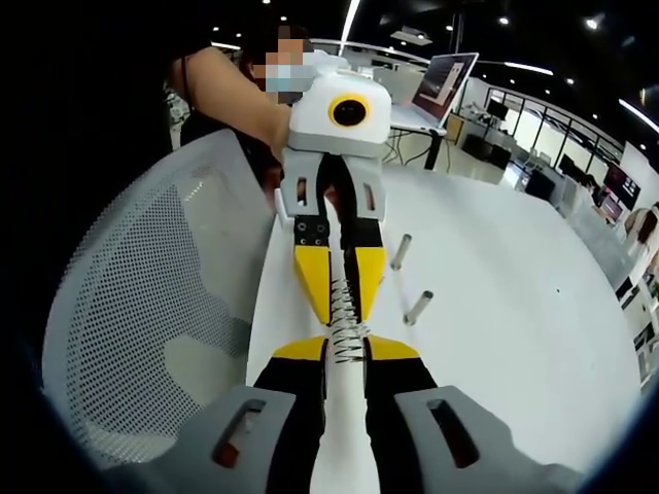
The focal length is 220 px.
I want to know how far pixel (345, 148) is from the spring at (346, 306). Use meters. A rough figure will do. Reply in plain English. approx 0.12 m
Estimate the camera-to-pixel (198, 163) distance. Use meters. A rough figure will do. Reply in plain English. I'd say 0.21 m.
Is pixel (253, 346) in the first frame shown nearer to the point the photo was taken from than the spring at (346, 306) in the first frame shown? no
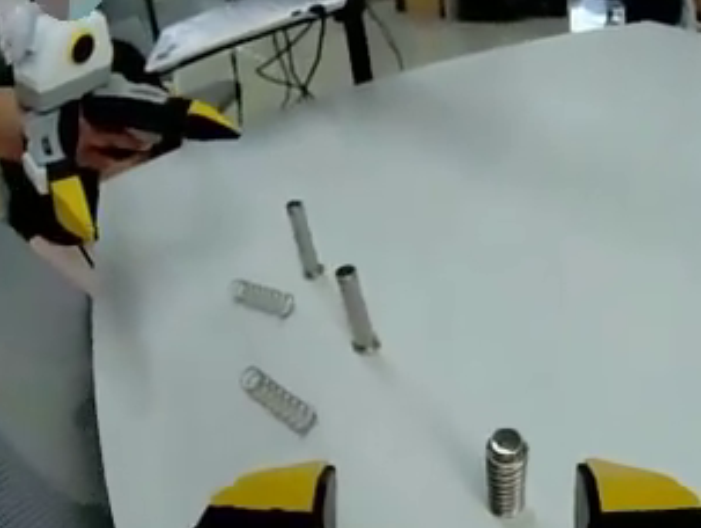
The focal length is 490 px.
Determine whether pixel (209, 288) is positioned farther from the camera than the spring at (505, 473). yes
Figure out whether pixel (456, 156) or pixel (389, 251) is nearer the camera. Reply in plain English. That would be pixel (389, 251).
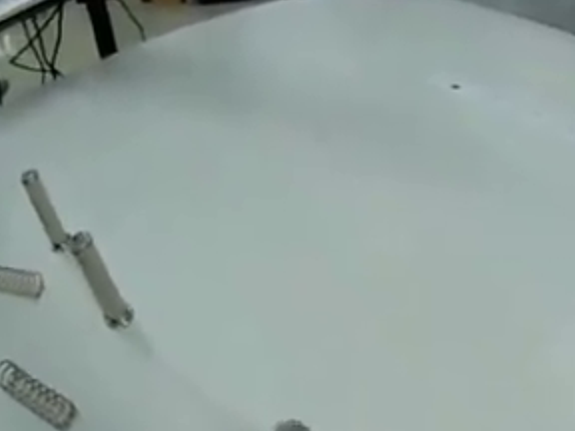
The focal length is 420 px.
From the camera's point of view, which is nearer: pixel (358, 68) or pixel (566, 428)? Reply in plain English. I'd say pixel (566, 428).
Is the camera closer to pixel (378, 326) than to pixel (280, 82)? yes
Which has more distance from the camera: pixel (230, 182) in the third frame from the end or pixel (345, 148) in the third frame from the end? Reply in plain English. pixel (230, 182) in the third frame from the end
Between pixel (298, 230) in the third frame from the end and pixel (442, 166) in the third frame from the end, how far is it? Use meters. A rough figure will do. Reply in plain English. It's about 3.44 m.
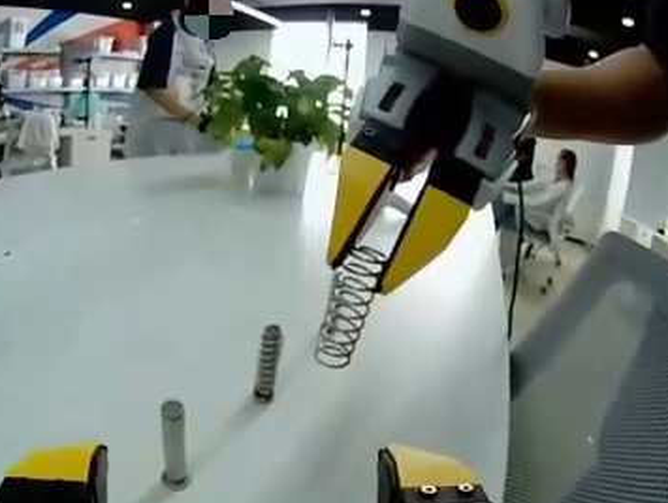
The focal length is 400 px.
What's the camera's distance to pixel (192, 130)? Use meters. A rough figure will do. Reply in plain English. Maybe 1.47 m.
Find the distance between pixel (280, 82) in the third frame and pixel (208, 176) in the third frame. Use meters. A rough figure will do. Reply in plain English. 0.19 m
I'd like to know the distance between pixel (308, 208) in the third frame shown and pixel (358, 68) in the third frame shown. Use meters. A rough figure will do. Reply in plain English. Roughly 0.28 m.
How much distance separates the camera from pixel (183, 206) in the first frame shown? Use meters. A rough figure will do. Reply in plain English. Around 0.19 m.
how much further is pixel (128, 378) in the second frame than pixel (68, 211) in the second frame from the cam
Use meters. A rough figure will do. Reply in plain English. Close to 0.07 m.
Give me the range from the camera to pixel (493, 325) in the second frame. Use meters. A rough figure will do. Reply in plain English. I'd estimate 0.29 m.
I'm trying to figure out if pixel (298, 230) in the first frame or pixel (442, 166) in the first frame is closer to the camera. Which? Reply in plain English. Pixel (298, 230) in the first frame is closer to the camera.
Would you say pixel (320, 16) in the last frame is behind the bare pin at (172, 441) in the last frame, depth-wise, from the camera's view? yes
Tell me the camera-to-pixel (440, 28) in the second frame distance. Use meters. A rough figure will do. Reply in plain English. Its depth is about 4.35 m.
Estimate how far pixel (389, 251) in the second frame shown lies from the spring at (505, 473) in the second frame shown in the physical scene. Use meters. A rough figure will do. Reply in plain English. About 0.22 m apart.
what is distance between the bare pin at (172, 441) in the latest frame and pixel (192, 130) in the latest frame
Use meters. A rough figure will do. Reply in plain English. Around 1.50 m.
